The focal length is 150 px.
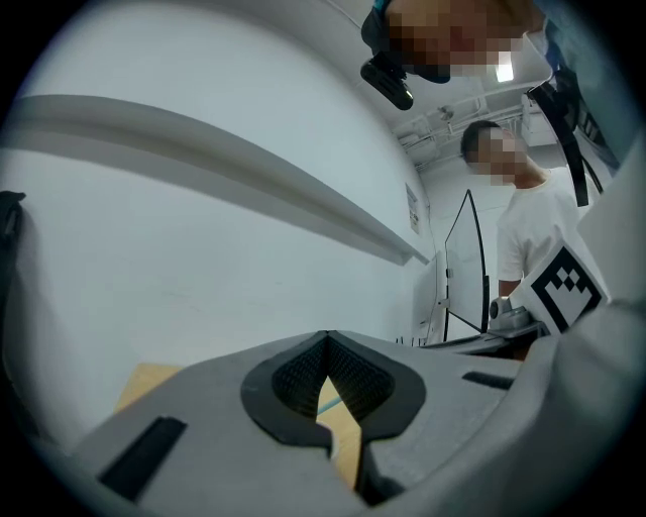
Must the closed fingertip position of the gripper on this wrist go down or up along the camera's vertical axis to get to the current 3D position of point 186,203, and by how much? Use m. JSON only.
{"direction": "up", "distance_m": 0.230}

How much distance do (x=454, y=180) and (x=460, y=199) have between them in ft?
1.17

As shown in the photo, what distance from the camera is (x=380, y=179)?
1.01 m

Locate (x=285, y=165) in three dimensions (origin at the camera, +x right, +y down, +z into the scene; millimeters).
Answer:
(-145, -339, 503)

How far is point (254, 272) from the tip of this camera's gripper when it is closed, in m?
0.51

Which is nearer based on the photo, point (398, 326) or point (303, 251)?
point (303, 251)

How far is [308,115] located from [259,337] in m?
1.02

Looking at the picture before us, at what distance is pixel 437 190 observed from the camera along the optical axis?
2.00 m

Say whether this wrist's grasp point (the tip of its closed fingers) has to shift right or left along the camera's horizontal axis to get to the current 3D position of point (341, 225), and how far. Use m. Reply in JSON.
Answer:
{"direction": "right", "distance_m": 0.095}

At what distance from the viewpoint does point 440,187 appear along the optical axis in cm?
196.4

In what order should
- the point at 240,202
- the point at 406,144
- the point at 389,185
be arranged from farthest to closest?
the point at 406,144 → the point at 389,185 → the point at 240,202

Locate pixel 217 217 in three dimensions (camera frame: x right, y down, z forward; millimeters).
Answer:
(-372, -137, 459)

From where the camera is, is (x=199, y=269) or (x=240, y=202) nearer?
(x=199, y=269)

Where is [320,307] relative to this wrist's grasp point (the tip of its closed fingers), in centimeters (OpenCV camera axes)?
(-2.8, 19.9, 62.9)

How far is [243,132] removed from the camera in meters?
0.38

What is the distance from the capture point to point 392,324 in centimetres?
128.4

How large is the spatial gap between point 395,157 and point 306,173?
1.44 metres

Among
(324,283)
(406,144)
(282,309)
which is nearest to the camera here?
(282,309)

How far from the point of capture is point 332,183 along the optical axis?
2.096ft

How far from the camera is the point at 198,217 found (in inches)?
16.35

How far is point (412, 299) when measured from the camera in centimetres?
142.1

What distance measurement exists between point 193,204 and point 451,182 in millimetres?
2991

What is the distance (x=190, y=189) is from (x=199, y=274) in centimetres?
29.1

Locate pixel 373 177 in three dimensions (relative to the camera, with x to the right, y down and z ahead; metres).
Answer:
(0.336, -0.542, 0.940)

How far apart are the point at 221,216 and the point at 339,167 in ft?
1.89

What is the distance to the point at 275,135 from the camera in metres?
0.46
